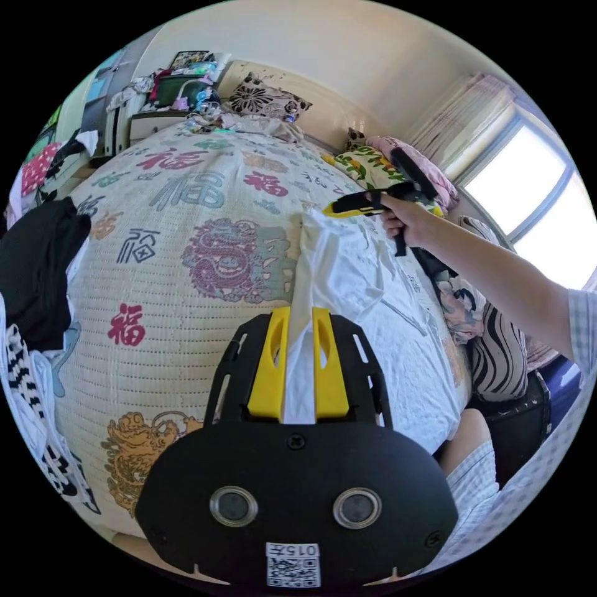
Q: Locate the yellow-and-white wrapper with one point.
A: I can't find the yellow-and-white wrapper in this picture.
Q: Is the point at (x=196, y=394) more than 60 mm from where the picture was taken?
A: Yes.
Q: Find the quilt. Give the pixel, then the depth in millimeters.
A: (x=186, y=186), 283 mm
Q: Let me know the depth of the point at (x=175, y=186). Answer in a sentence.
A: It's about 270 mm away.
